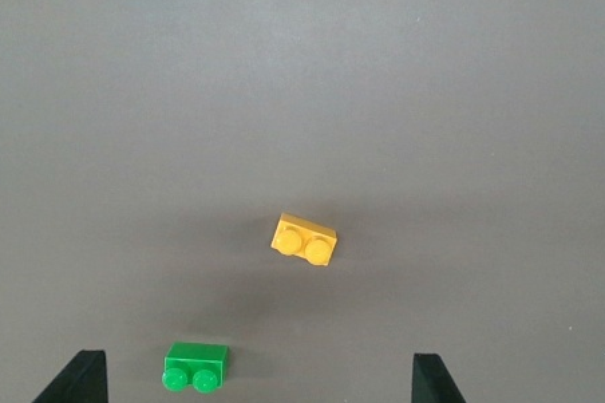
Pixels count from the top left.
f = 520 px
1. the green two-stud brick @ (200, 364) how wide
(1) 30 mm
(2) 64 mm
2
2. Next: overall length of the yellow block @ (300, 237).
(1) 109 mm
(2) 60 mm
2
3. How much is the width of the yellow block @ (300, 237)?
(1) 38 mm
(2) 22 mm
(3) 114 mm
(4) 66 mm
1
4. Measure how far the yellow block @ (300, 237) and the green two-stud brick @ (200, 364) are from each other.
(1) 297 mm
(2) 177 mm
(3) 105 mm
2
